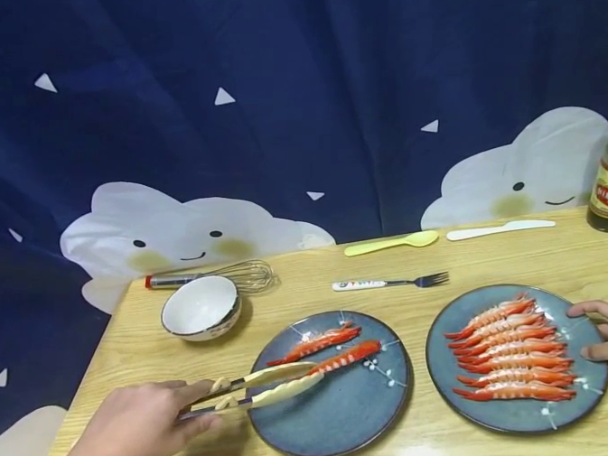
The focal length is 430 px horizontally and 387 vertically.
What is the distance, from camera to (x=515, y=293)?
53.2 centimetres

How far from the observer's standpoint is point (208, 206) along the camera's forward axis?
0.68 meters

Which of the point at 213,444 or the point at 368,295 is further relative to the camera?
the point at 368,295

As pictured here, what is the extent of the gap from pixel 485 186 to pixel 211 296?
1.447 ft

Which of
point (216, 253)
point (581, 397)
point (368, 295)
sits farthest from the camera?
point (216, 253)

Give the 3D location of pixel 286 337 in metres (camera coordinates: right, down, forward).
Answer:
(-0.023, 0.167, 0.599)

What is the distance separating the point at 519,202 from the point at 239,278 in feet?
1.52

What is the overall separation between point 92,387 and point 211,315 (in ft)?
0.70

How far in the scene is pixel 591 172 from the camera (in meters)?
0.58

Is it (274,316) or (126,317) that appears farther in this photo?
(126,317)

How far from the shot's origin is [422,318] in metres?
0.58

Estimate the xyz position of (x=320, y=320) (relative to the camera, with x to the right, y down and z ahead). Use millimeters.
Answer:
(23, 145, 609)

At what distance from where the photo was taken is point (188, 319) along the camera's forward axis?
25.28 inches

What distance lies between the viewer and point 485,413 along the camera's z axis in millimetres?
454

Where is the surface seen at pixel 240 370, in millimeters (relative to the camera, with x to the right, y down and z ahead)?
(-85, 218, 613)

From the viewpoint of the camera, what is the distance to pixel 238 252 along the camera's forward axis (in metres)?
0.77

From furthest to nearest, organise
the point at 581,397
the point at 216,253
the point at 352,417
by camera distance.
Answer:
the point at 216,253
the point at 352,417
the point at 581,397

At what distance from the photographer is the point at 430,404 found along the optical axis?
1.614ft

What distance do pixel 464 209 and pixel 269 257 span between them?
1.125ft

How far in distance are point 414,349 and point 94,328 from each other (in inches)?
19.82

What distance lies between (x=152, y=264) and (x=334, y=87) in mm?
479

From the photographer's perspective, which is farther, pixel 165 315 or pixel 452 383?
pixel 165 315

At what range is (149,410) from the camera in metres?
0.41
